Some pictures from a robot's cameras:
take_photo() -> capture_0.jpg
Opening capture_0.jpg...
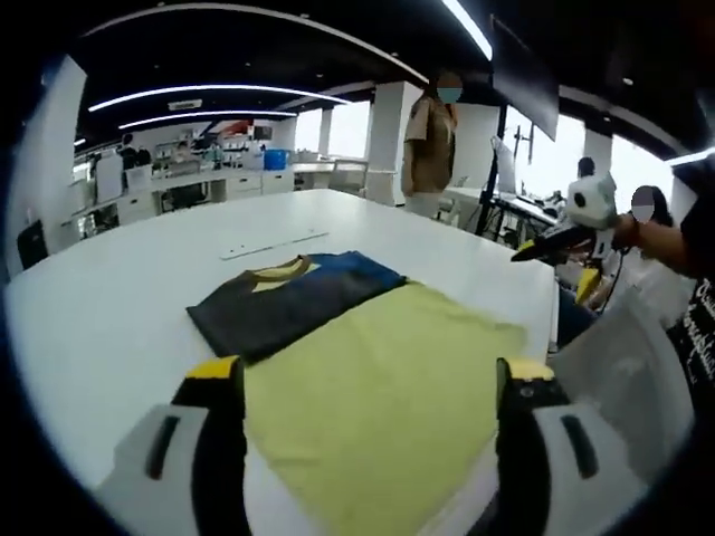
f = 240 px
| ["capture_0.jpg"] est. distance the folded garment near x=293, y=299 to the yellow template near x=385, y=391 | 8 in |
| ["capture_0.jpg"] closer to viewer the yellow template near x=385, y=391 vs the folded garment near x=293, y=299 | The yellow template |
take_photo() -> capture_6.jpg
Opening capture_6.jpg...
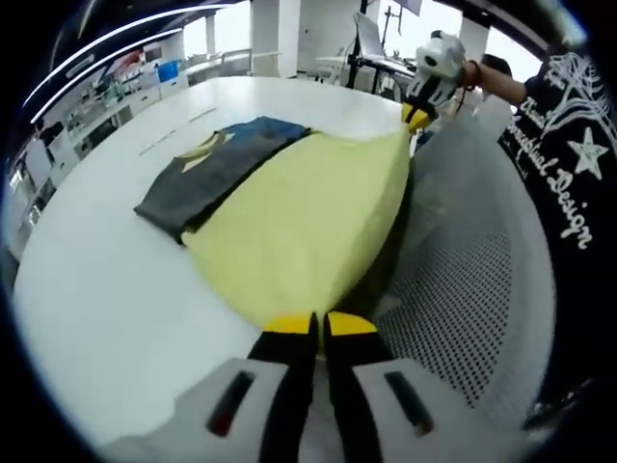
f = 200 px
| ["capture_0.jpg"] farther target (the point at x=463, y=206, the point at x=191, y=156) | The point at x=191, y=156 |
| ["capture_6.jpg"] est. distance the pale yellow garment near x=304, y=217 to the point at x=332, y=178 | 3 in |
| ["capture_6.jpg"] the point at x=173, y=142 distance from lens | 15 in |
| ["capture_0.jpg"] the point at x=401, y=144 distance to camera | 165 in |
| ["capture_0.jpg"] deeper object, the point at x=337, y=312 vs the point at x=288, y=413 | The point at x=337, y=312 |
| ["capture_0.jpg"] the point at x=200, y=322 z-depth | 10 in |
